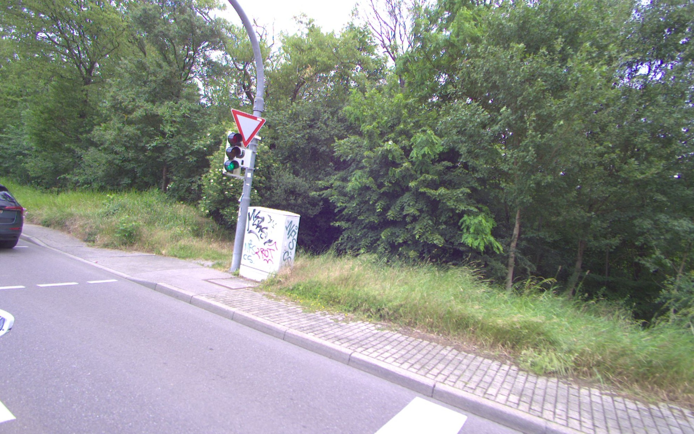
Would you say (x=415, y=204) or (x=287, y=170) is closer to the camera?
(x=415, y=204)

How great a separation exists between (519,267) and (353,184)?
500cm

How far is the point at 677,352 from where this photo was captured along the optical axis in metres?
3.88

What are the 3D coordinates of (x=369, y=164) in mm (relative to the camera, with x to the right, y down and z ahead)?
(600, -1698, 10181)

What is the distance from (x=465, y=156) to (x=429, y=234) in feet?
6.85

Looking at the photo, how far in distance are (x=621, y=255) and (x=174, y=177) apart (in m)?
17.5

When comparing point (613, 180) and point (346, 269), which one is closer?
point (346, 269)

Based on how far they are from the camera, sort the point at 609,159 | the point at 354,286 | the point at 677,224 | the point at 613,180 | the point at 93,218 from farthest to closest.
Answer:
the point at 93,218 → the point at 613,180 → the point at 677,224 → the point at 609,159 → the point at 354,286

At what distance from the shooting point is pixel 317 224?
45.9 ft

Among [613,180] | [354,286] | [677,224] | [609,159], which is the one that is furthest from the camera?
[613,180]

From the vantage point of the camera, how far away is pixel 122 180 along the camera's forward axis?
16811 mm

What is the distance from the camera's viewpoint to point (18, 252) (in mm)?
7832

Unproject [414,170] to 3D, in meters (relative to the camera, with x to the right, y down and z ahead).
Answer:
(1.93, -1.60, 10.54)

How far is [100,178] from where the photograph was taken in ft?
54.9

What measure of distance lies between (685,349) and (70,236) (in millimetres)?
13360

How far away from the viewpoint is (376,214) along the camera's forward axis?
10644 millimetres

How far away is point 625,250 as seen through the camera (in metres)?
13.5

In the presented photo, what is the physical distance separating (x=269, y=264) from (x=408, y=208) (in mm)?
4165

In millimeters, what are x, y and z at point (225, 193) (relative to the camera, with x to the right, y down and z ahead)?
(-4130, -1082, 11995)

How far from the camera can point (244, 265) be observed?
7.79 metres

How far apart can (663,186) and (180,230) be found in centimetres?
1294

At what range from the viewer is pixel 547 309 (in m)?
6.00

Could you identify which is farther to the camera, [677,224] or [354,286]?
[677,224]
